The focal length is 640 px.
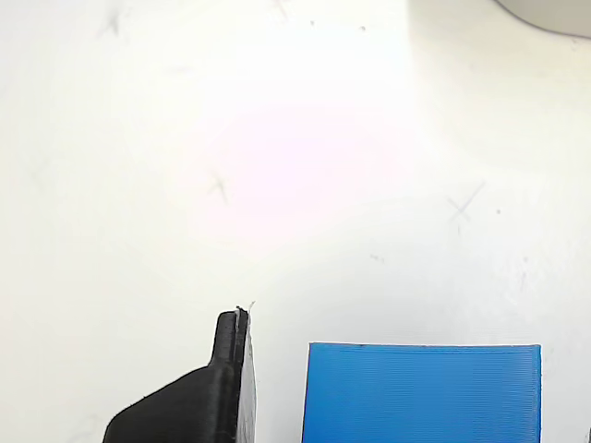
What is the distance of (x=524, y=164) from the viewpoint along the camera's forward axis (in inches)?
9.36

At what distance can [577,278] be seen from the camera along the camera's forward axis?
0.215 meters

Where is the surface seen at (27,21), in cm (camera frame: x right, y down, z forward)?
(-15.9, -11.3, 30.3)

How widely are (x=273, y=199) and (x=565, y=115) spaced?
12.7 cm

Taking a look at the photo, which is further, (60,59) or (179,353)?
(60,59)

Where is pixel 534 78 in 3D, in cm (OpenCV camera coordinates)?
(9.6, -6.3, 25.5)

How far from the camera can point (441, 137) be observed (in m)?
0.246

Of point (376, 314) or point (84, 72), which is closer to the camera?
point (376, 314)

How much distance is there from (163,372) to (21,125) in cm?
14.3

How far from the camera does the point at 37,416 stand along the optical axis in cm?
21.0

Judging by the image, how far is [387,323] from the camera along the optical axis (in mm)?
216

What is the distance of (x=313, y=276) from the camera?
0.741 ft

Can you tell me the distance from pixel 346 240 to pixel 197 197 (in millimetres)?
61

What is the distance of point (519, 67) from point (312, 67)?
0.091m

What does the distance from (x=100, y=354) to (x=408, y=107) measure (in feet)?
0.510

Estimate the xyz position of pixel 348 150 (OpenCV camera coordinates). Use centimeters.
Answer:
(1.4, -2.8, 24.7)

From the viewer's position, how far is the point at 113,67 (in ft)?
0.914

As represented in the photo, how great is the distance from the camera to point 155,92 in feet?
0.883

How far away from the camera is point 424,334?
0.213 m

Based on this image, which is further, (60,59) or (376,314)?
(60,59)

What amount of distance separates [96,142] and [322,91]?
0.100 metres
